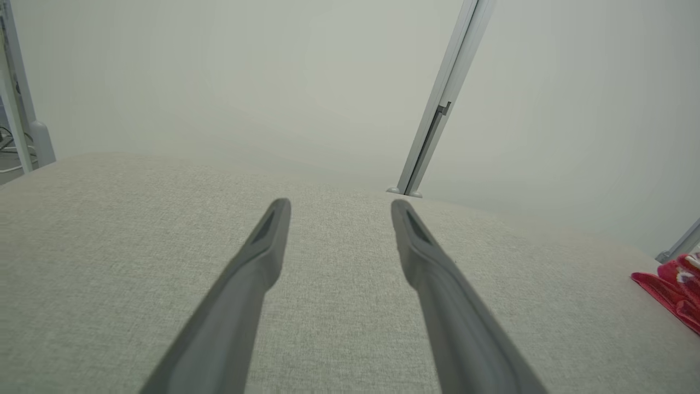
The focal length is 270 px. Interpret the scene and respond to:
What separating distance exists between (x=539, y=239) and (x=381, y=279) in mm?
305

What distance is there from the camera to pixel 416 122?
2.329 feet

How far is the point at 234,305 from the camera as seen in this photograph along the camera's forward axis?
0.063 m

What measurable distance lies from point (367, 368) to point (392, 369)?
20 millimetres

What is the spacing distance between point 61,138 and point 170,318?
867 millimetres

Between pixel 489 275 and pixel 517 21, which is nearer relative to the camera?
pixel 489 275

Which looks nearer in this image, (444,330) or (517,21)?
(444,330)

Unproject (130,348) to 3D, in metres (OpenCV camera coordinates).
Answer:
(-0.143, 0.106, 0.167)

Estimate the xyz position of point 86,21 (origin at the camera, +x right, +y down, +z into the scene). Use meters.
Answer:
(-0.602, -0.374, 0.579)

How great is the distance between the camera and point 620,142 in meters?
0.760

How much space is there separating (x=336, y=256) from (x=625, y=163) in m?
1.004

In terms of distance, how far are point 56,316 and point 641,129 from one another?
121.5 cm

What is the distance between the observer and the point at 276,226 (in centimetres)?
8.7

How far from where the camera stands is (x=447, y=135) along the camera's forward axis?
0.730m

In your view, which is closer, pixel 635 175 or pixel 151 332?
pixel 151 332

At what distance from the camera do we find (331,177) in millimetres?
763

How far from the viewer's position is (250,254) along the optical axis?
77 mm

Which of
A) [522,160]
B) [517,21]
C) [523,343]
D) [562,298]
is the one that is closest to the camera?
[523,343]

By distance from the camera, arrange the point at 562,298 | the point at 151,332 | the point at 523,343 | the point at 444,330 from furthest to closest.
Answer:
1. the point at 562,298
2. the point at 523,343
3. the point at 151,332
4. the point at 444,330

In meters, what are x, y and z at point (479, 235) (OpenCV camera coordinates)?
(0.186, 0.071, 0.387)

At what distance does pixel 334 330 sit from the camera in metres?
0.210

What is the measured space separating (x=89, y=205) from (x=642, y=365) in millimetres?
586

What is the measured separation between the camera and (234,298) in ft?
0.212
